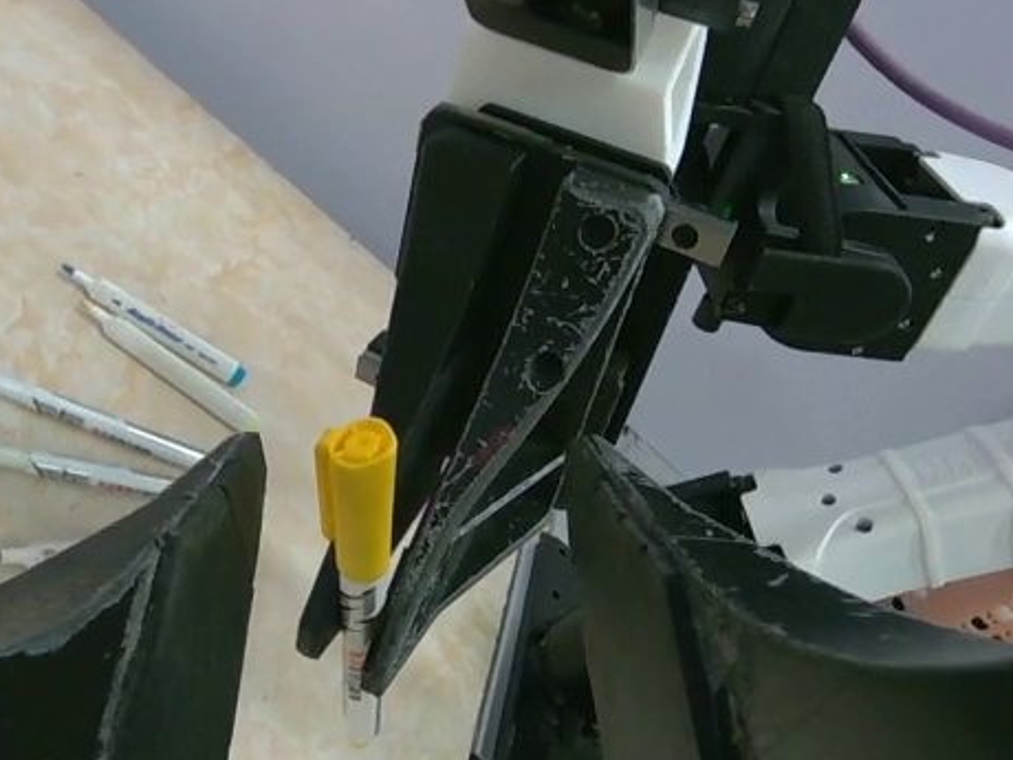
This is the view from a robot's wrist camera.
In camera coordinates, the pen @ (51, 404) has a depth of 38.6cm.
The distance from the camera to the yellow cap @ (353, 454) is 13.8cm.
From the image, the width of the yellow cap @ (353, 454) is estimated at 1.3cm.
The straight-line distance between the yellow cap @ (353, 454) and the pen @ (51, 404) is 29.1cm.
